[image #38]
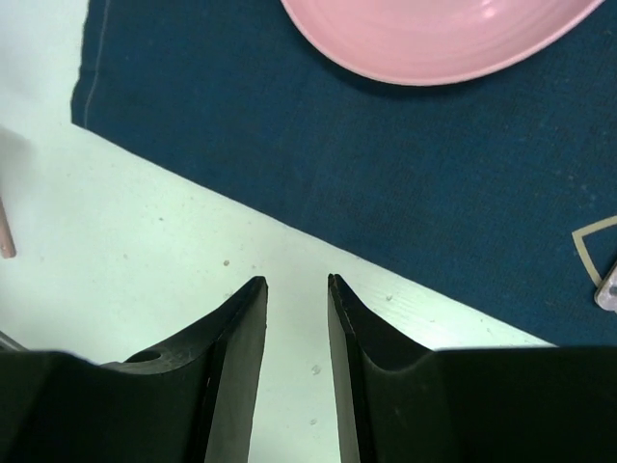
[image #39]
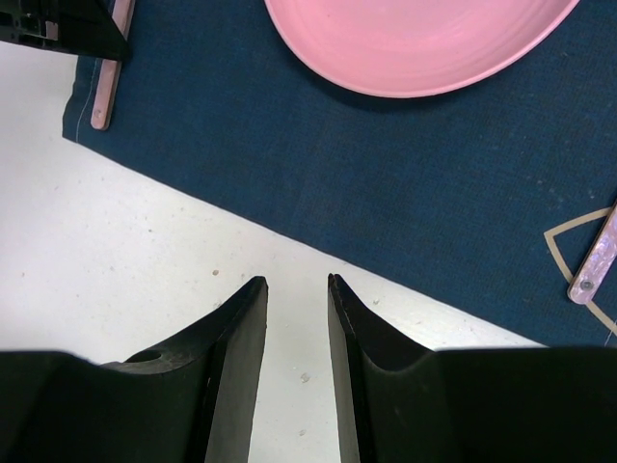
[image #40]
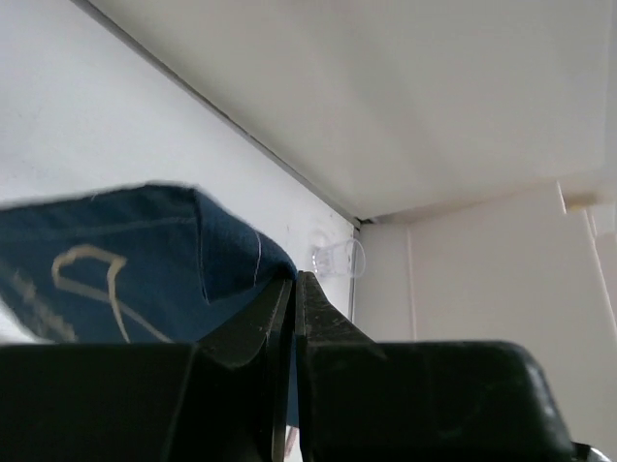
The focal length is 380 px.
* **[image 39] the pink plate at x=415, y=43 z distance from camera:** 237 millimeters
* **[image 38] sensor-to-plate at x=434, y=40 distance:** 215 millimeters
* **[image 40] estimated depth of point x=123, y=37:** 539 millimeters
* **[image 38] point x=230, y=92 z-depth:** 272 millimeters
